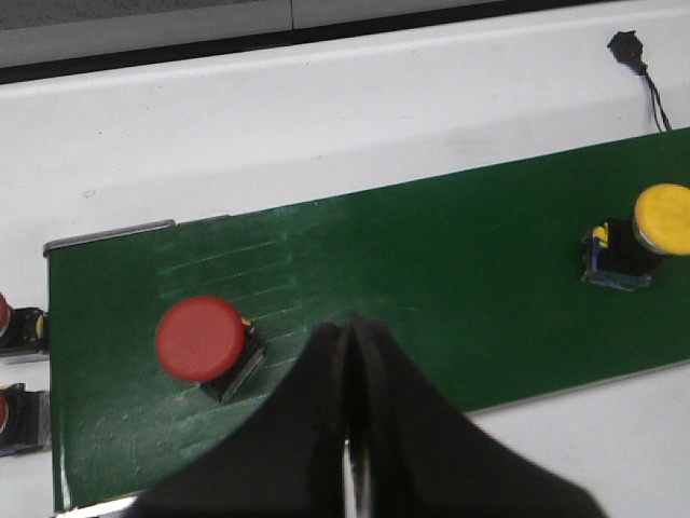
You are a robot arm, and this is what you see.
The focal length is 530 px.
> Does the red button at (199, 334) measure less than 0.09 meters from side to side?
yes
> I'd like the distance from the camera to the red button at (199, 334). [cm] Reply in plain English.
The camera is separated from the red button at (199, 334) by 24.6 centimeters.
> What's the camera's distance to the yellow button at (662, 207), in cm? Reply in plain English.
The depth of the yellow button at (662, 207) is 27.8 centimeters.
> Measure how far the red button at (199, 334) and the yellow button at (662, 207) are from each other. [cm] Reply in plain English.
Going straight from the red button at (199, 334) to the yellow button at (662, 207) covers 24.1 centimeters.
